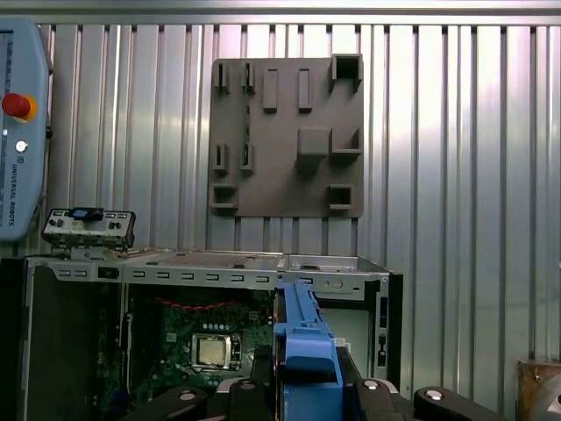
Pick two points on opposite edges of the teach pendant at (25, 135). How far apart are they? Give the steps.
Actual size: about 28.7 cm
Edge pixels: (25, 19), (25, 234)
Size in pixels = 234 - 19 = 215 px
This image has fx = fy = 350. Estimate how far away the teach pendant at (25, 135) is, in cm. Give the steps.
Depth = focal length * actual size / size in pixels = 350 * 28.7 / 215 = 46.7 cm
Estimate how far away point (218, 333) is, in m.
0.45
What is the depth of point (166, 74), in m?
0.49
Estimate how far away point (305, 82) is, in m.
0.46
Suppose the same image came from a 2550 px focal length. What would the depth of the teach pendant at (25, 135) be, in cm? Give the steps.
Depth = focal length * actual size / size in pixels = 2550 * 28.7 / 215 = 340.4 cm
